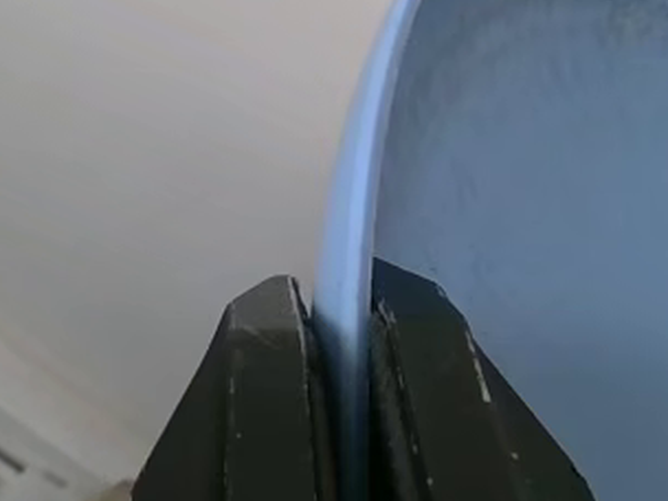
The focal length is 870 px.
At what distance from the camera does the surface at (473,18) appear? Around 134mm.
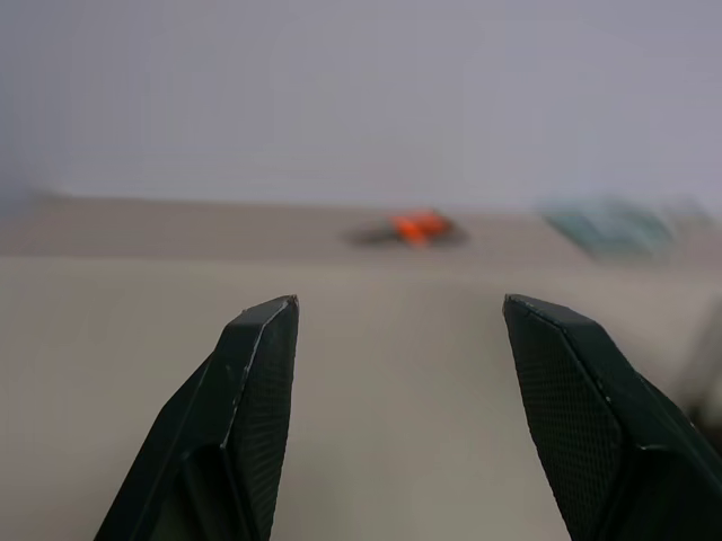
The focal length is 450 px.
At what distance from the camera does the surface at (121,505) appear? Around 54mm.
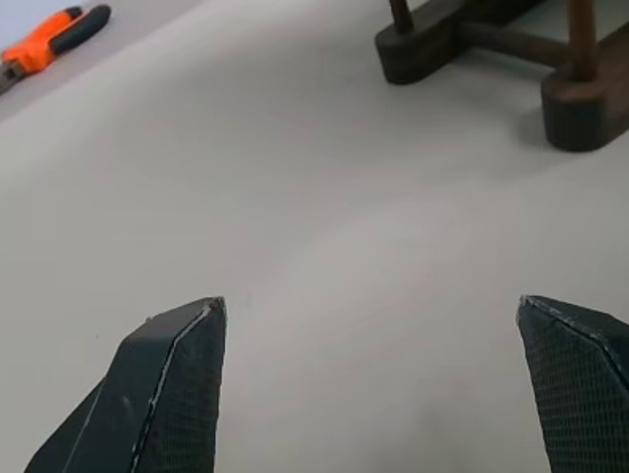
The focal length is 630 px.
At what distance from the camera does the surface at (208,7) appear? Around 456mm.
